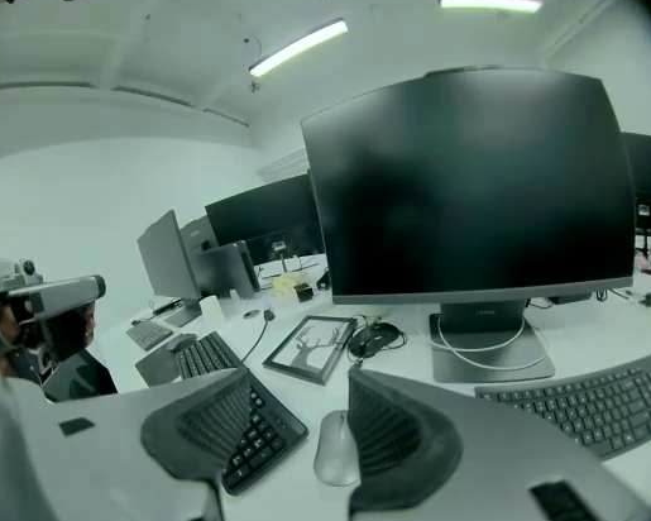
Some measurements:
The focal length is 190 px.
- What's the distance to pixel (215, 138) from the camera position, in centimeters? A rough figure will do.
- 244 centimeters
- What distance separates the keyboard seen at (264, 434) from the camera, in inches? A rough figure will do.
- 8 inches
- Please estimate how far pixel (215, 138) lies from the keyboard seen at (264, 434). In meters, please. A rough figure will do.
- 3.54 meters
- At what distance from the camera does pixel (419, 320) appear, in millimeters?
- 411 millimeters
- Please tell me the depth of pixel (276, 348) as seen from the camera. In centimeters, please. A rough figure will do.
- 42 centimeters
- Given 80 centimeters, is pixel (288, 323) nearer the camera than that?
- yep
